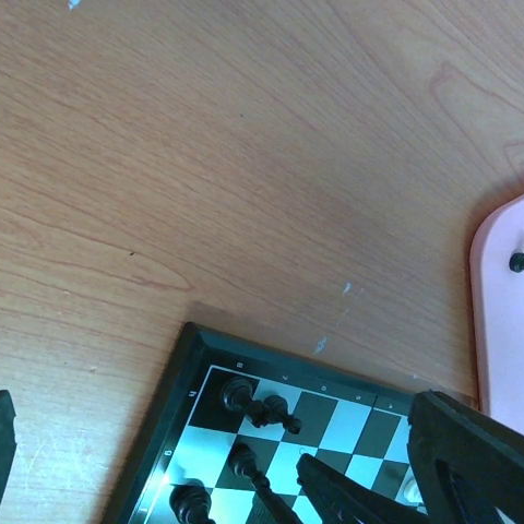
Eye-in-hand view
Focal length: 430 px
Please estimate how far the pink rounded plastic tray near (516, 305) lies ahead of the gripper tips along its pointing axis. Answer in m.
~0.232 m
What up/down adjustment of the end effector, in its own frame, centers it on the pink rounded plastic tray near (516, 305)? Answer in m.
0.106 m down
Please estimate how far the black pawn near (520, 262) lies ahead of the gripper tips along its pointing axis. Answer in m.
~0.225 m
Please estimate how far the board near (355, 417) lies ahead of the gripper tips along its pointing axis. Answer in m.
~0.130 m
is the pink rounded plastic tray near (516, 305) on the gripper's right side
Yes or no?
Yes
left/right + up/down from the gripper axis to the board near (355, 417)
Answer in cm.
9.0 cm to the right / 12.7 cm down
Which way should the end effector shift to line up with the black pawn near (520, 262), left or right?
Right
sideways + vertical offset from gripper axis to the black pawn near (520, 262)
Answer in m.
0.238 m to the right / 0.064 m down
